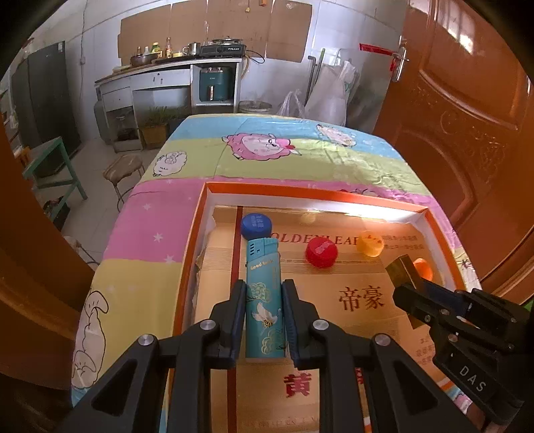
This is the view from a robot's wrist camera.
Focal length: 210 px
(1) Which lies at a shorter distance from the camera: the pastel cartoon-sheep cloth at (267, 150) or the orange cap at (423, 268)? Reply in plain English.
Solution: The orange cap is the nearer one.
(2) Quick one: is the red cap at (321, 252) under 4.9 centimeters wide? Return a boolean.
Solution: True
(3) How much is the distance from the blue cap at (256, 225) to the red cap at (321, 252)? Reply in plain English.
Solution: Roughly 6.5 centimeters in a straight line.
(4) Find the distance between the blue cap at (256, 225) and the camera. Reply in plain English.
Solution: I'd say 19.2 centimeters.
